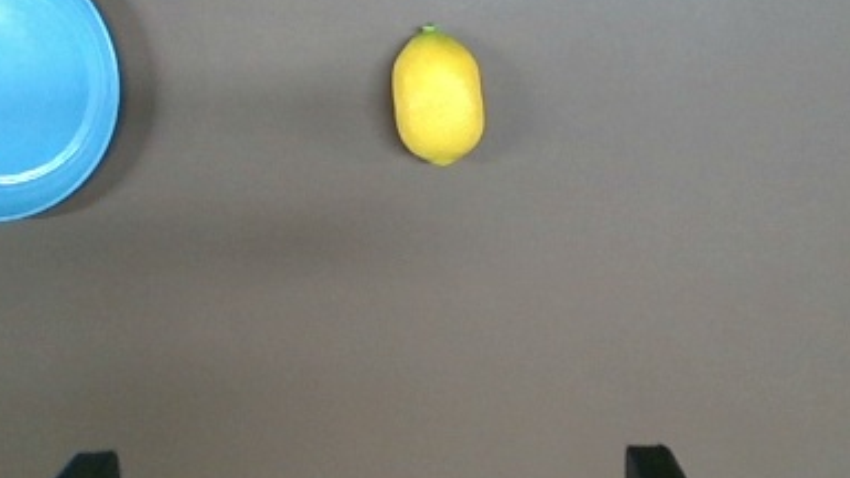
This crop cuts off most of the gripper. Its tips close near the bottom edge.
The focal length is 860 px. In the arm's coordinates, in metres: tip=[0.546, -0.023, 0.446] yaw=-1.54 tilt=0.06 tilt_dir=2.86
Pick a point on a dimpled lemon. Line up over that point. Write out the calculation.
Dimpled lemon: at (439, 109)
Going straight down, the gripper lands at: (420, 136)
Offset right in the picture ≈ 0.012 m
Offset up in the picture ≈ 0.019 m
Picture right, in the arm's axes = (cos(yaw), sin(yaw)) = (cos(-1.54), sin(-1.54)) = (0.031, -1.000)
Picture up, in the arm's axes = (-sin(yaw), cos(yaw)) = (1.000, 0.031)
Move = offset right · picture right + offset up · picture up = 0.012 · (0.031, -1.000) + 0.019 · (1.000, 0.031) = (0.019, -0.011) m
Goal = tip + move = (0.546, -0.023) + (0.019, -0.011) = (0.565, -0.034) m
Length of the move = √(0.019² + (-0.011)²) = 0.022 m
Already lined up (within 0.02 m)? 0.022 ≥ 0.02, so no
